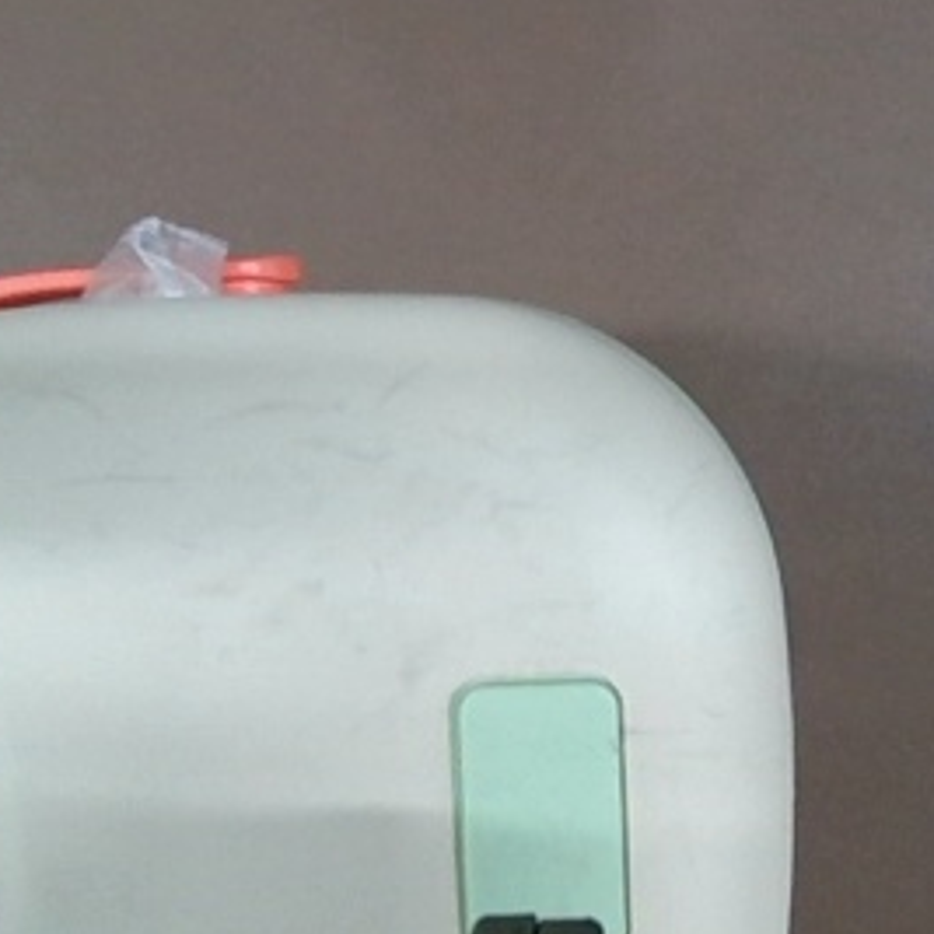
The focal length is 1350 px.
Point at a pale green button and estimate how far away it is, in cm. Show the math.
Pixel: (536, 739)
Endpoints: (458, 818), (626, 813)
Size in the image = √((626 − 458)² + (818 − 813)²) = 168 px
Real size ≈ 2.6 cm
Depth = focal length × real size ÷ size in the image = 1350 × 2.6 ÷ 168 = 20.9 cm
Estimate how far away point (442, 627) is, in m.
0.205
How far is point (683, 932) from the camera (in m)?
0.215
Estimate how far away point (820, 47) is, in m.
0.374
